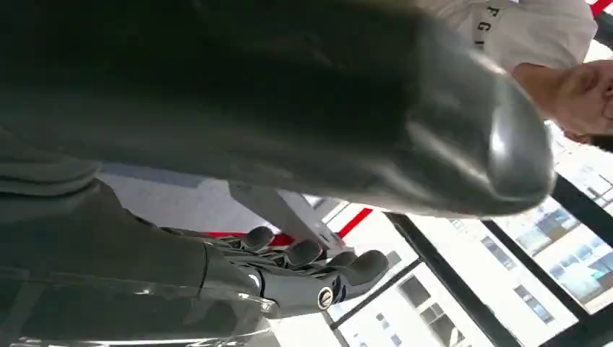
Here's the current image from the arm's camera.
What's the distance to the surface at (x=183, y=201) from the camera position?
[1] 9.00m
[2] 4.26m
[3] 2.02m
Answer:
[3]
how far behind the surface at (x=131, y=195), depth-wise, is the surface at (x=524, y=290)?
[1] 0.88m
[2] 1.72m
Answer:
[1]
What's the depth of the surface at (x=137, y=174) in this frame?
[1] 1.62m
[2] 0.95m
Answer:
[1]
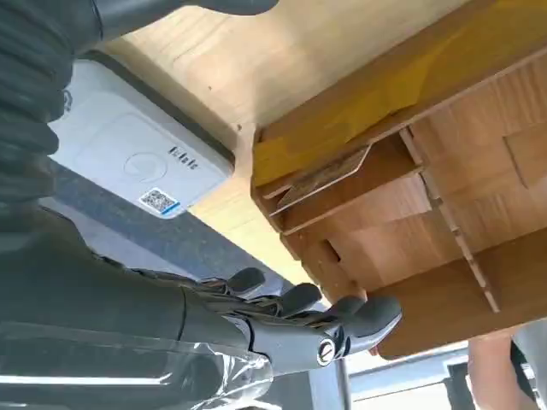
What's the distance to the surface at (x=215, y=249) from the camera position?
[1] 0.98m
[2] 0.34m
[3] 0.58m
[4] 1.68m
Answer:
[4]
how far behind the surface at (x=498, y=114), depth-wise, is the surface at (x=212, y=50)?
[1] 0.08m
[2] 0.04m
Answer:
[2]
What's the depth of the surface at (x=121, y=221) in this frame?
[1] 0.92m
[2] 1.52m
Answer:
[2]
